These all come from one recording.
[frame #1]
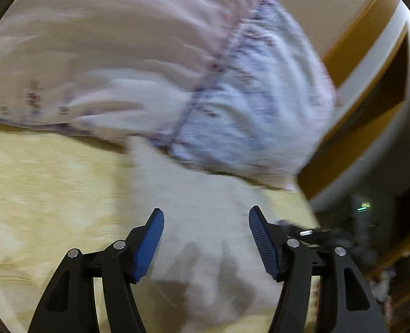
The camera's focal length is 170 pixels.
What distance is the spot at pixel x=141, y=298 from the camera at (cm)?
12.2cm
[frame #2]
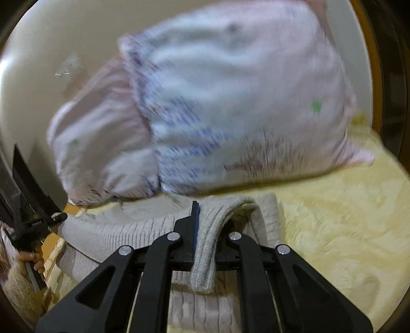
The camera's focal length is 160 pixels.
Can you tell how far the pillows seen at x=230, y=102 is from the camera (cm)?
20.8cm
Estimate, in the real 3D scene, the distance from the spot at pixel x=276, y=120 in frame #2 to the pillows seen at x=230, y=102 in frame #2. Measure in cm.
7.0cm
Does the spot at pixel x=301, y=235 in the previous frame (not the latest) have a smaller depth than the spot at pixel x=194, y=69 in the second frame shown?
yes
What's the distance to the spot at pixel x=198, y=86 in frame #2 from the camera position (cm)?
22.0cm
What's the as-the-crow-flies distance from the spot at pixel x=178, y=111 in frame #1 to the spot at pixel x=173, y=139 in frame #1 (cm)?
4.9cm
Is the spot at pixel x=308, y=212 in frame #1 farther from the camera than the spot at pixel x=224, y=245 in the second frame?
yes
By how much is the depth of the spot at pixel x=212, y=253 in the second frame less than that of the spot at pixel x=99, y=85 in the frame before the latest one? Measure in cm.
8.9cm
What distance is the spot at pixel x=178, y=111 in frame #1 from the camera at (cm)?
25.1cm
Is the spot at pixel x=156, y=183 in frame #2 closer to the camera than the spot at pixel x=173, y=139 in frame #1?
no
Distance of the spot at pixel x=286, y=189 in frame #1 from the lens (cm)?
50.2cm
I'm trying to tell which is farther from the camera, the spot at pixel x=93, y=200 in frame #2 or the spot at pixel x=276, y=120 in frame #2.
the spot at pixel x=93, y=200 in frame #2
